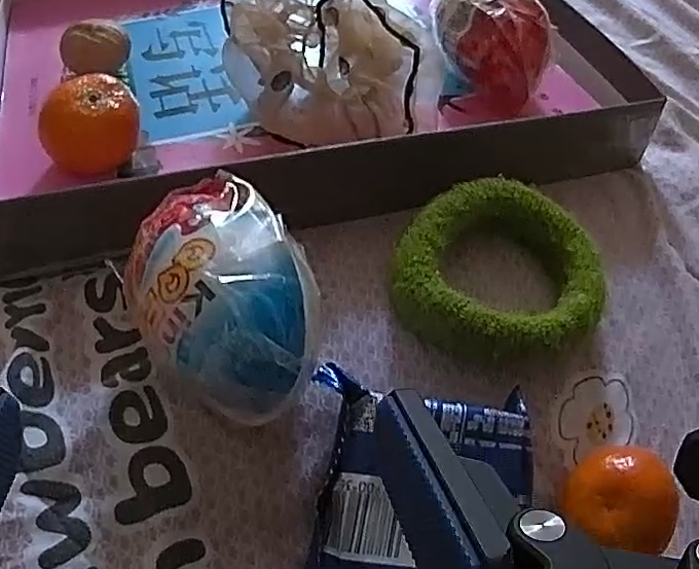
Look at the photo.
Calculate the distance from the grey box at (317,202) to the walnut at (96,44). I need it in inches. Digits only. 5.2
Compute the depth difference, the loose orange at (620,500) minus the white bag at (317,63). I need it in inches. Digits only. -3.4
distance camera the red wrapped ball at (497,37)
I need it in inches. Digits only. 10.3
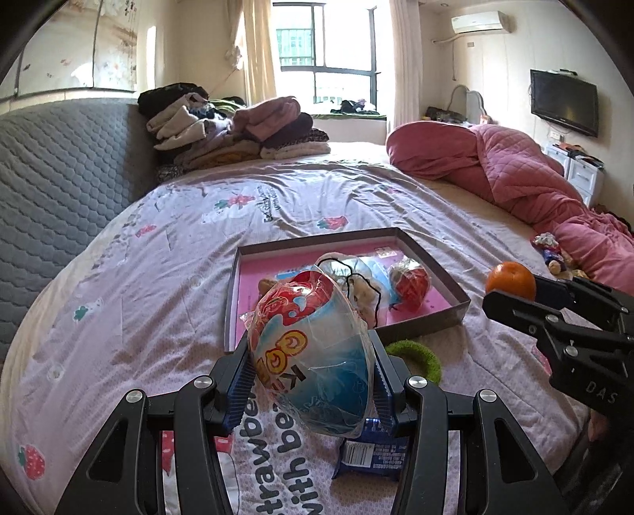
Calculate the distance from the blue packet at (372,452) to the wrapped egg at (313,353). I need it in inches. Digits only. 5.9
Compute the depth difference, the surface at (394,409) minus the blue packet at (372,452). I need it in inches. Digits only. -3.4
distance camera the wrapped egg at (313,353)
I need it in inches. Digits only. 3.0
